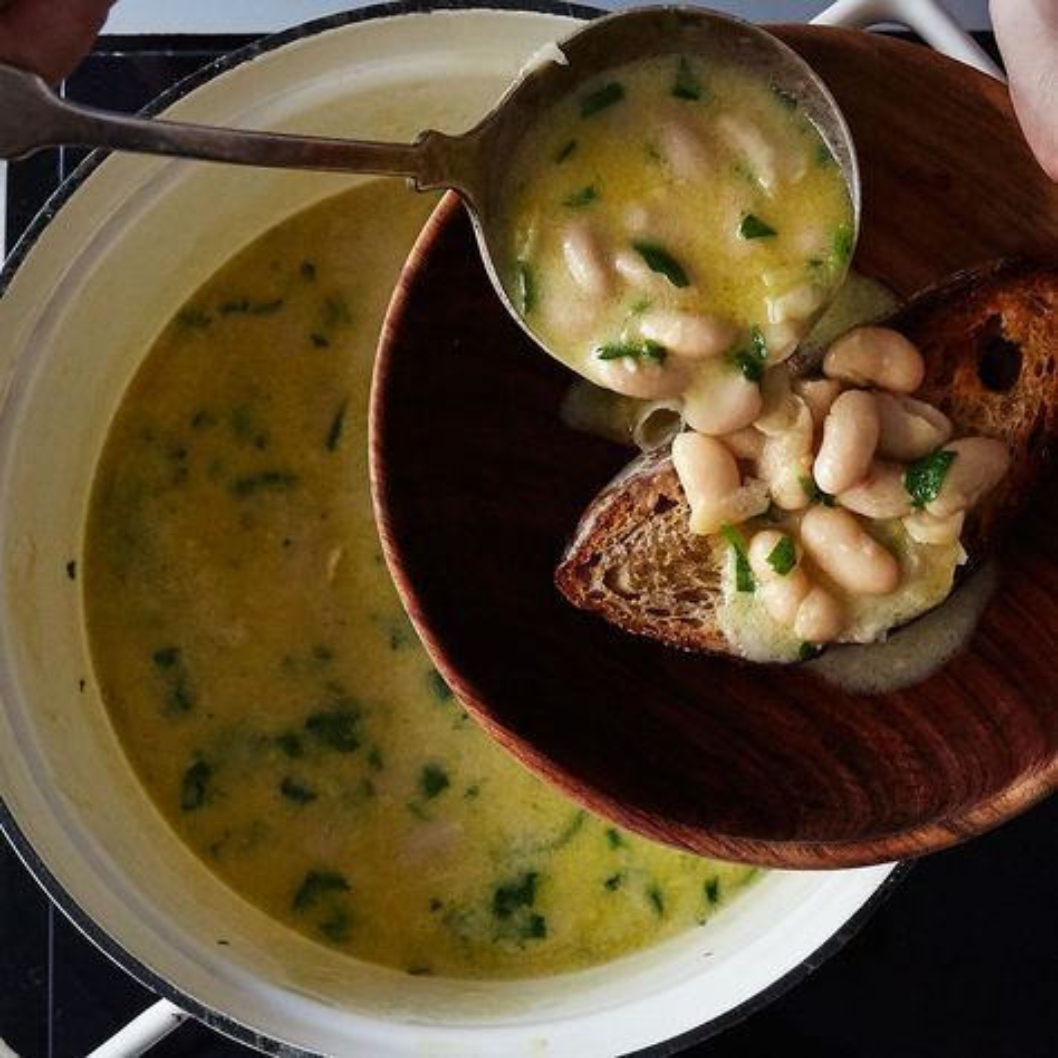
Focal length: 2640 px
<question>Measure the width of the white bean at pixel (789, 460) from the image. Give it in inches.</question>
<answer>Approximately 0.3 in</answer>
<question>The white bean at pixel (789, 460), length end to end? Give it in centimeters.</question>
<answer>Approximately 2.0 cm</answer>
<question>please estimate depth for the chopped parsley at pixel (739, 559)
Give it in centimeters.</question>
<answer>Approximately 47.8 cm</answer>
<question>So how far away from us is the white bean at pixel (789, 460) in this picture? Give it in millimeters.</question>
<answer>Approximately 473 mm</answer>
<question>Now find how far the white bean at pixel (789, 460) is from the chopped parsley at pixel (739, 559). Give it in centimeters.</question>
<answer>Approximately 2.0 cm</answer>
